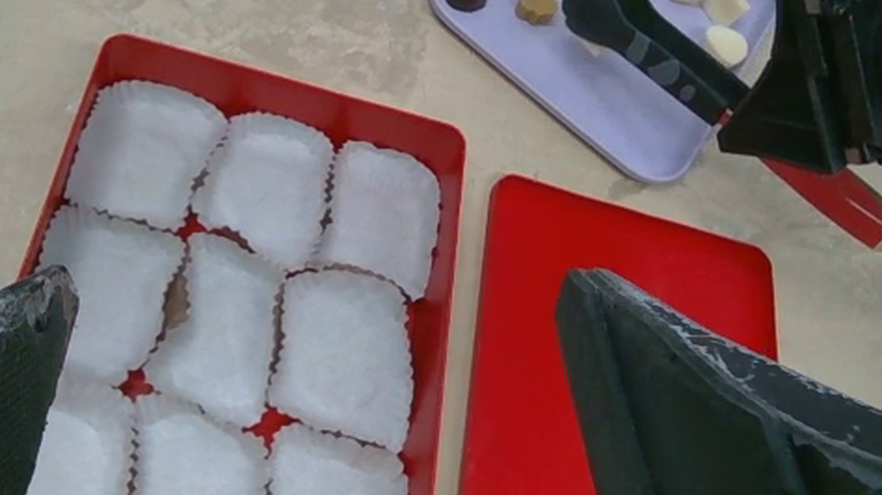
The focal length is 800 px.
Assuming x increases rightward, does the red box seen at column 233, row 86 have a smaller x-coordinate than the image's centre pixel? yes
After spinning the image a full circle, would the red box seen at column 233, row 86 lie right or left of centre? left
